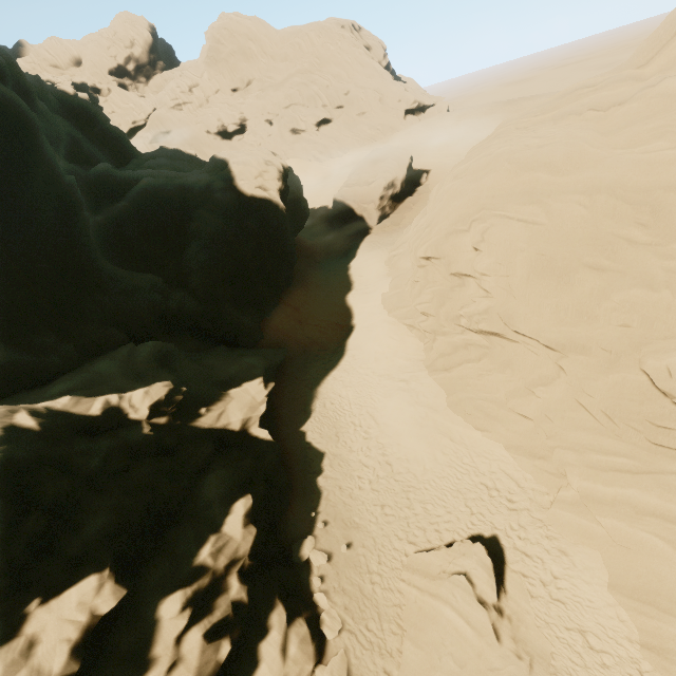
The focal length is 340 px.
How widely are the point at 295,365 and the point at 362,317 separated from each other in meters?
6.32

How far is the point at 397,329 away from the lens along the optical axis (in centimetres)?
2267

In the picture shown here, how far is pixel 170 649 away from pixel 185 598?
45.7 inches

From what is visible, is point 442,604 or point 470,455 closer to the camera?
point 442,604

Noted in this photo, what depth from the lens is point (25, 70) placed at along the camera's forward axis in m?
65.1

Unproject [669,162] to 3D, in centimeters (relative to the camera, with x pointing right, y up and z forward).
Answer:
(1088, 578, 1110)

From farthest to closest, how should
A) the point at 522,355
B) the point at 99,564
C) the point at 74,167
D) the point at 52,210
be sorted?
the point at 74,167, the point at 52,210, the point at 522,355, the point at 99,564

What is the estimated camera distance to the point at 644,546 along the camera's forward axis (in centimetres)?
1027

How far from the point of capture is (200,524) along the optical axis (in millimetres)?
12492

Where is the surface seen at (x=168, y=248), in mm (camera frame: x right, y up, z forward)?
(-14012, 7377, 27938)

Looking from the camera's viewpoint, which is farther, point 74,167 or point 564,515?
point 74,167

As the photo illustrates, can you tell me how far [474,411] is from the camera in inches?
639

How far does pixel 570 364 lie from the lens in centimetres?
1231

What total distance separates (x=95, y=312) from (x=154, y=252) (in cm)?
832

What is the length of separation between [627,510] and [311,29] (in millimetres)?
77343

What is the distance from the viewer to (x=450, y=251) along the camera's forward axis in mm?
15539

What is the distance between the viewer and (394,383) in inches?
799

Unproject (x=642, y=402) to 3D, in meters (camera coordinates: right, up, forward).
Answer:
(9.67, -2.06, 10.73)

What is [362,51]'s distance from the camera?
56.7 meters

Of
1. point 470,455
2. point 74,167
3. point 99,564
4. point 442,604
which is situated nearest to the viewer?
point 99,564

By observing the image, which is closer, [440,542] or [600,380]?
[600,380]

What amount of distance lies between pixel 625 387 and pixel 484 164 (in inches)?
410

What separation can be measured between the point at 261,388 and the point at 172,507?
25.1 feet
